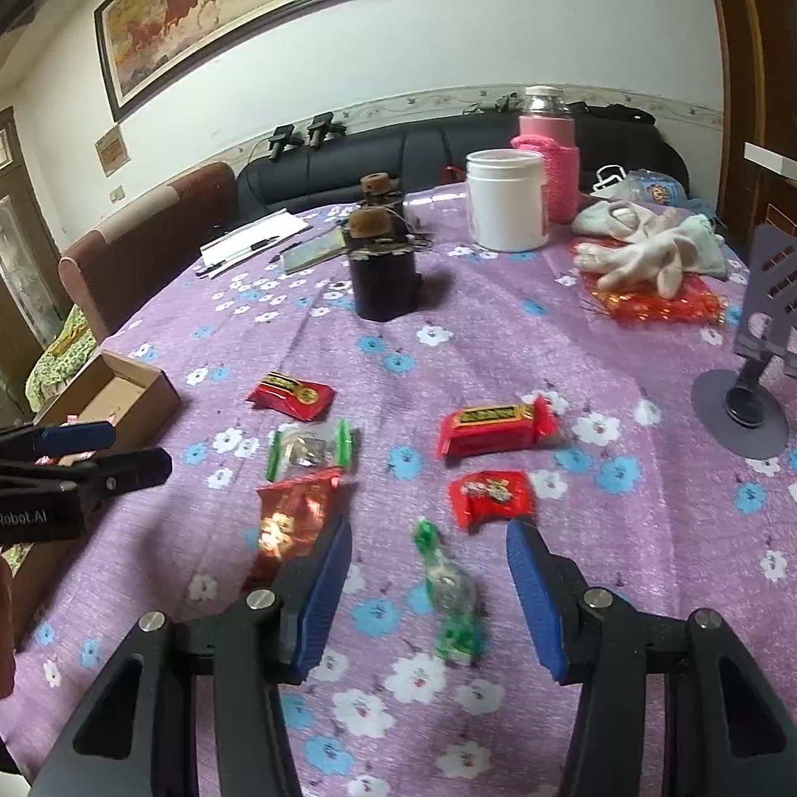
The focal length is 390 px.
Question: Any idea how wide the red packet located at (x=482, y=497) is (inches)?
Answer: ~1.0 in

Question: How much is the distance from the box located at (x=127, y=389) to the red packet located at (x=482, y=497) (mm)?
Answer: ~403 mm

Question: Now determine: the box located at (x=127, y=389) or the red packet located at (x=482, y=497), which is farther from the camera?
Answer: the box

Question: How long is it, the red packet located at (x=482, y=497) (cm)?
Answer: ~4.1 cm

